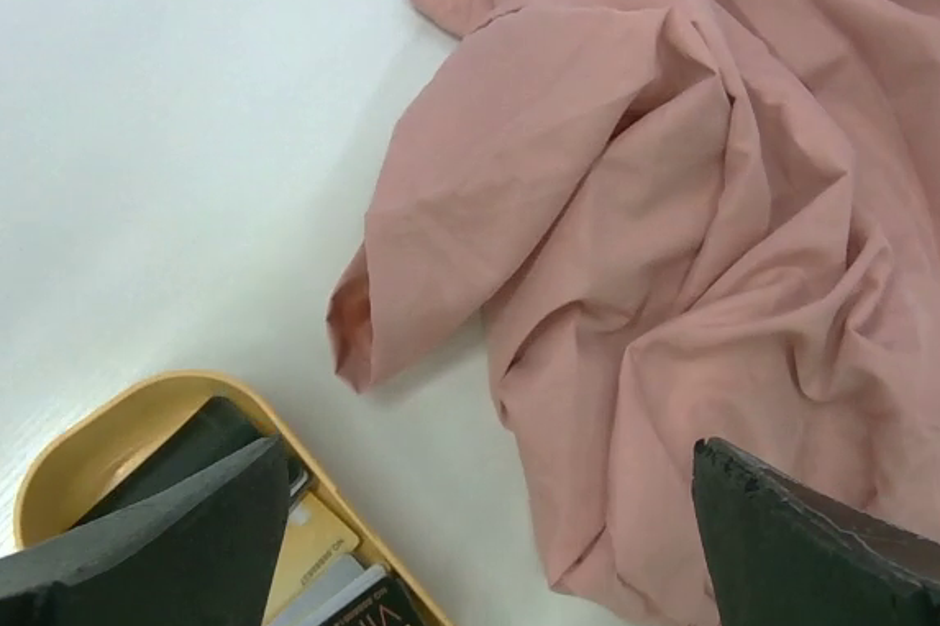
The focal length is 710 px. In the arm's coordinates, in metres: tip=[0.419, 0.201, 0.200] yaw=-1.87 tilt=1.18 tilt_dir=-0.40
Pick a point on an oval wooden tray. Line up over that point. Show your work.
Oval wooden tray: at (114, 438)
Where the gripper would land: (400, 518)
Error right in the image ≈ -0.120 m
Error up in the image ≈ 0.029 m
Image right, in the arm's axes = (cos(yaw), sin(yaw)) = (cos(-1.87), sin(-1.87)) = (-0.295, -0.956)
Image up, in the arm's axes = (-sin(yaw), cos(yaw)) = (0.956, -0.295)
Move = error right * image right + error up * image up = -0.120 * (-0.295, -0.956) + 0.029 * (0.956, -0.295) = (0.063, 0.106) m
New position = tip + move = (0.419, 0.201) + (0.063, 0.106) = (0.482, 0.307) m
Length of the move = sqrt(0.063^2 + 0.106^2) = 0.123 m
Already lined up (within 0.02 m)? 0.123 >= 0.02, so no
